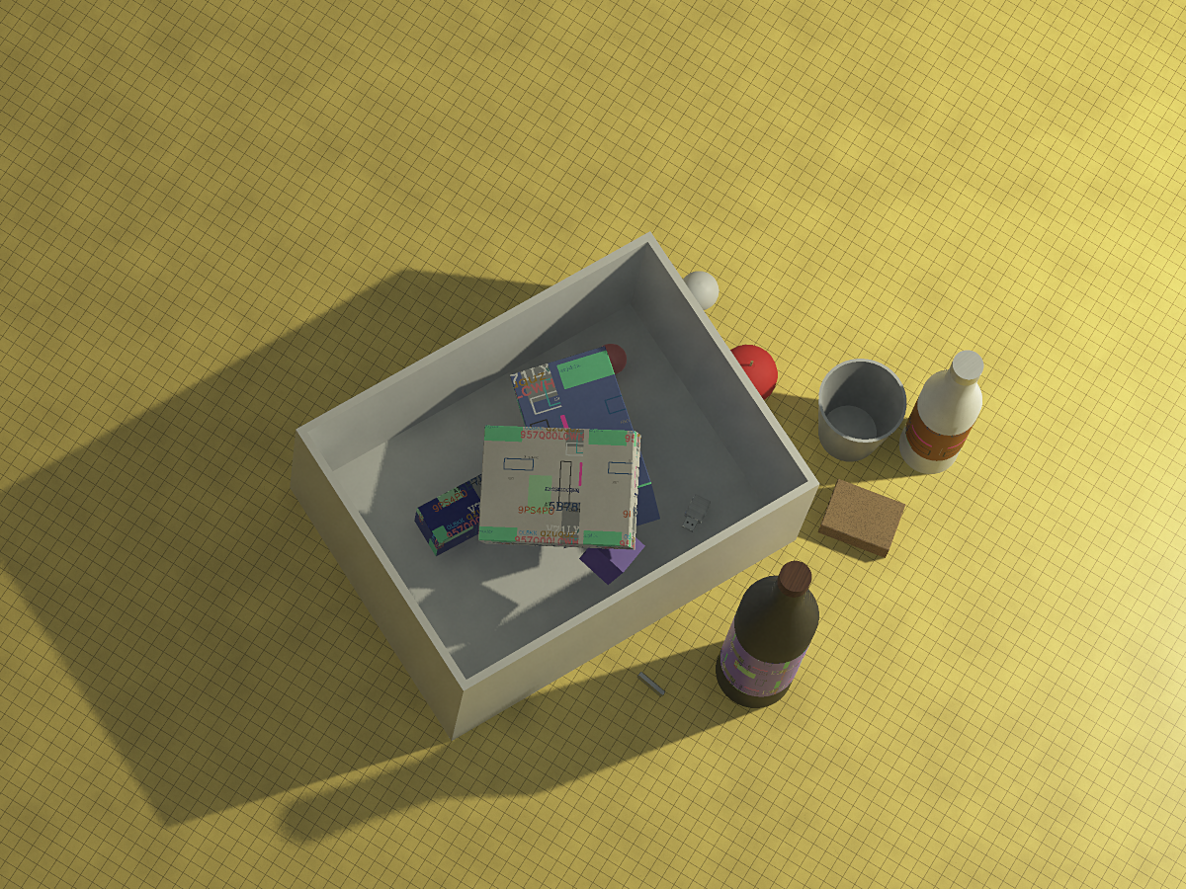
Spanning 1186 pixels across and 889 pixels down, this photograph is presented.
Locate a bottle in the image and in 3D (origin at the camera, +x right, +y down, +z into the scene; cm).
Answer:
[768,637], at (16.3, 18.0, 437.1)

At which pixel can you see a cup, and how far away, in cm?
(859, 408), 466.8 cm

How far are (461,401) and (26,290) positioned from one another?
1.453ft

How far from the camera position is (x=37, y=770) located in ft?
14.664

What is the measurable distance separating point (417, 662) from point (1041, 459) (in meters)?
0.673

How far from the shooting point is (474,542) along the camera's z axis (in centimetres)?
458.4

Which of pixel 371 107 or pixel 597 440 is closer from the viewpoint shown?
pixel 597 440

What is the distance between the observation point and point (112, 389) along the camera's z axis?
15.108 feet

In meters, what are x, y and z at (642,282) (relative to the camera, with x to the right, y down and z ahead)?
(0.049, -0.159, 4.609)

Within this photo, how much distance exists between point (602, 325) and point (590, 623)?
1.260 ft

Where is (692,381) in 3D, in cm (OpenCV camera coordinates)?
(9.8, -6.2, 463.0)

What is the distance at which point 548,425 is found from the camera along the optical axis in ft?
14.833

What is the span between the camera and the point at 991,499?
4653 mm

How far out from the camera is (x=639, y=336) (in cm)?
467.3

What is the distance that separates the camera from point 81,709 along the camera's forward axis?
4.494 metres

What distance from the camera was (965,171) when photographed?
477.0cm

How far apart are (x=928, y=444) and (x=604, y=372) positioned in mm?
327
